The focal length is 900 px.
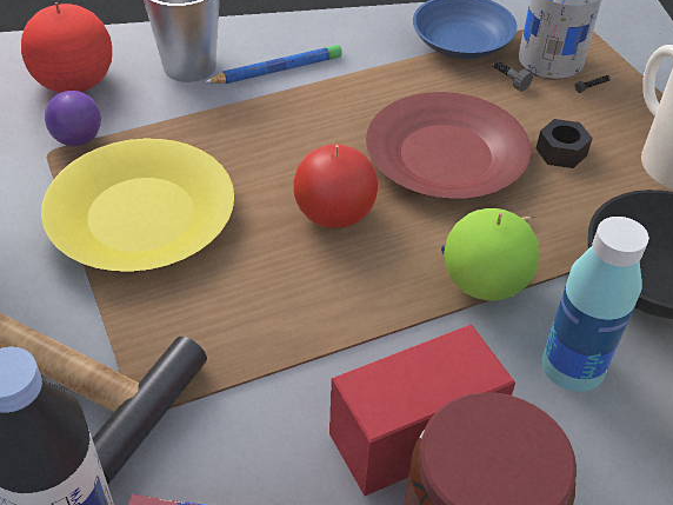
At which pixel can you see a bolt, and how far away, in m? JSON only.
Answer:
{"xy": [518, 78], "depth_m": 0.855}

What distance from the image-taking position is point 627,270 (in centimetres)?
55.7

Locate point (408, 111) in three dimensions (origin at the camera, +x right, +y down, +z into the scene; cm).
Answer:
(6.5, -12.7, 82.2)

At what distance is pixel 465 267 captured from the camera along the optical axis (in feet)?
2.140

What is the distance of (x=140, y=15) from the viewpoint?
2307mm

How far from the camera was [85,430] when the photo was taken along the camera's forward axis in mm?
473

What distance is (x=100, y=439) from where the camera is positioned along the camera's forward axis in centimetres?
56.4

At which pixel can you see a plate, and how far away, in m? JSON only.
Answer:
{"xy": [138, 205], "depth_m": 0.743}

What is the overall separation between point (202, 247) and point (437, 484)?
0.302 m

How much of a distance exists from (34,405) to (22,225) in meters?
0.328

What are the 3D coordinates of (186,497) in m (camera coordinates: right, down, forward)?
(-0.096, 0.157, 0.570)

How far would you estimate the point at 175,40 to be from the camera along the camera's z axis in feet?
2.721

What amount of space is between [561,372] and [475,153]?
0.242 metres

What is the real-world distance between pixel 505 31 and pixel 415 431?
19.88 inches

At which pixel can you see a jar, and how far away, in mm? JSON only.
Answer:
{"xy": [486, 500], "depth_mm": 457}

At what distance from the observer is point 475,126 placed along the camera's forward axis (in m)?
0.818

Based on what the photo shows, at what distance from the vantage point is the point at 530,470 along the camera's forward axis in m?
0.470
